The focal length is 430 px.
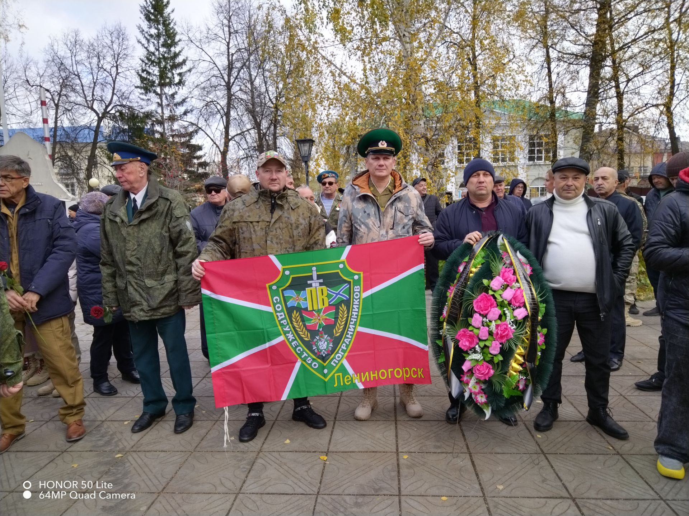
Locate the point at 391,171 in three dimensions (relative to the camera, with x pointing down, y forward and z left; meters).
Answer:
(-0.74, 3.74, -0.41)

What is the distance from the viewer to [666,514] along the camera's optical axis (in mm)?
2443

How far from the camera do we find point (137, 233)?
11.6 ft

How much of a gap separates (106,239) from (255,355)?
1613 millimetres

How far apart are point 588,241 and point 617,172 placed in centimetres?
281

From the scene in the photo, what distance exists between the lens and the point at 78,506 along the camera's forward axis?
2.74 meters

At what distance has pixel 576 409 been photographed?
3777 mm

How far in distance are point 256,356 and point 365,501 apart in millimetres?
1375

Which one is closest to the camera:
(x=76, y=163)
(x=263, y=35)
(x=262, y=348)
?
(x=262, y=348)

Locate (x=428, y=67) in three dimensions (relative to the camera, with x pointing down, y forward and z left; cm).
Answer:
(-620, 1408, -272)

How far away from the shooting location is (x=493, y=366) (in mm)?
3094

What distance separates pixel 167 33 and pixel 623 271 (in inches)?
1444

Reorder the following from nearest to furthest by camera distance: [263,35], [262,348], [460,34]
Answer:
[262,348]
[460,34]
[263,35]

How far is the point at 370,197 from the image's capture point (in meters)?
3.65

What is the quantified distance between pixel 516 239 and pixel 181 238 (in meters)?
2.72

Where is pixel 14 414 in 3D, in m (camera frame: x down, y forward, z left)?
(1.29, 3.56, 2.70)

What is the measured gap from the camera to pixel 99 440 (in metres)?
3.56

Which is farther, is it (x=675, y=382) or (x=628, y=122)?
(x=628, y=122)

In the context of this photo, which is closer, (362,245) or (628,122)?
(362,245)

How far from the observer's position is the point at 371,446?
10.8 ft

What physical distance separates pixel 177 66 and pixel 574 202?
114 feet

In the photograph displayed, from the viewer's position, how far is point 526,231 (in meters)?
3.54
